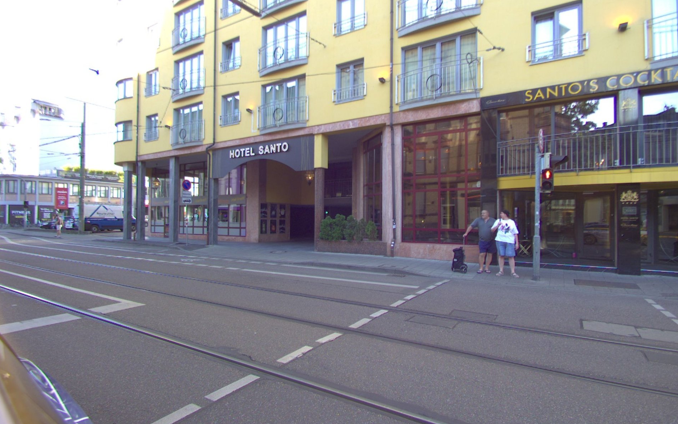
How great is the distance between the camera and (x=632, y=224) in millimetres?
9526

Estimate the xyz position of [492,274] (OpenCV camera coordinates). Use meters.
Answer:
(4.27, 1.69, 9.99)

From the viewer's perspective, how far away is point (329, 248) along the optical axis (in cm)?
1473

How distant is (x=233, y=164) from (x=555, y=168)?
13968mm

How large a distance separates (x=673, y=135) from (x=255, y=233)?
18080 millimetres

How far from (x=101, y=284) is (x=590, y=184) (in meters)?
13.2

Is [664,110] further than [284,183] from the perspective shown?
No

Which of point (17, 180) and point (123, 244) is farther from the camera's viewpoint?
point (17, 180)

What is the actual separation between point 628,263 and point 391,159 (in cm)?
756

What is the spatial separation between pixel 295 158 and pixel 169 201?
46.3 ft

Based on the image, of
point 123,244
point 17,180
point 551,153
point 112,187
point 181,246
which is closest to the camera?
point 551,153

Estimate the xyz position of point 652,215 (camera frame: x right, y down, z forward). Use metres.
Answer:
(9.62, 0.10, 11.03)

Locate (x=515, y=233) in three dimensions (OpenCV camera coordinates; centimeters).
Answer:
(473, 55, 962)

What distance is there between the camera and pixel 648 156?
9.70 m

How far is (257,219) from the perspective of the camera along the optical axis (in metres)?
20.8

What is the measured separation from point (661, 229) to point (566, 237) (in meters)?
11.3

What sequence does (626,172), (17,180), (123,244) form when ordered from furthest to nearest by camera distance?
(17,180), (123,244), (626,172)

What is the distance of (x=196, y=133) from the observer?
19309 millimetres

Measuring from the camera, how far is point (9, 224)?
43.8m

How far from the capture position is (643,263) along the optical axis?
30.9 ft

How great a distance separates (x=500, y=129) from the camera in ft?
38.1

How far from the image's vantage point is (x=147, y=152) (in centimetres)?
2179

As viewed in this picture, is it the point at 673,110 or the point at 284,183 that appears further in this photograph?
the point at 284,183
